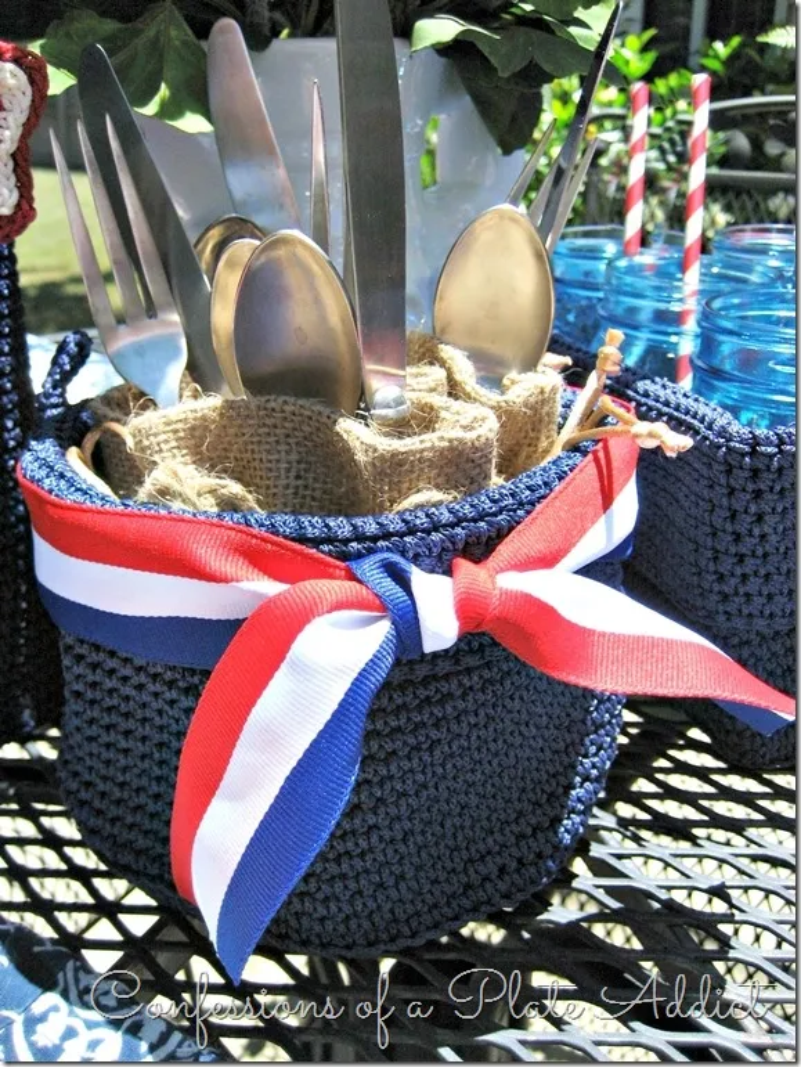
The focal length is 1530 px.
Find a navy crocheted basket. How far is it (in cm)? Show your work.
Location: (421, 763)
Edge pixels: (64, 667), (595, 800)
Span in pixels = sqrt((595 - 64)**2 + (800 - 667)**2) = 547 px
Physical span ~ 14.4 cm
Distance from the camera = focal length * physical span / span in pixels = 1530 * 14.4 / 547 = 40.3 cm
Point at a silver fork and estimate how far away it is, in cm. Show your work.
Location: (139, 331)
Edge pixels: (78, 123), (166, 406)
Span in pixels = sqrt((166 - 78)**2 + (406 - 123)**2) = 296 px
Physical span ~ 8.4 cm
Distance from the camera = focal length * physical span / span in pixels = 1530 * 8.4 / 296 = 43.4 cm
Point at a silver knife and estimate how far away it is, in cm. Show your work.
Location: (155, 202)
Edge pixels: (83, 50), (227, 393)
Span in pixels = sqrt((227 - 83)**2 + (393 - 50)**2) = 372 px
Physical span ~ 10.4 cm
Distance from the camera = focal length * physical span / span in pixels = 1530 * 10.4 / 372 = 42.8 cm
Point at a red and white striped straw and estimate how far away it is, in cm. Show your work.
Location: (693, 217)
Edge pixels: (682, 384), (702, 74)
Span in pixels = sqrt((702 - 682)**2 + (384 - 74)**2) = 311 px
Physical span ~ 11.3 cm
Distance from the camera = focal length * physical span / span in pixels = 1530 * 11.3 / 311 = 55.6 cm
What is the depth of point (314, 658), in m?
0.359
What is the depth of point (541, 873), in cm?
42.1
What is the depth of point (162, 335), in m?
0.435
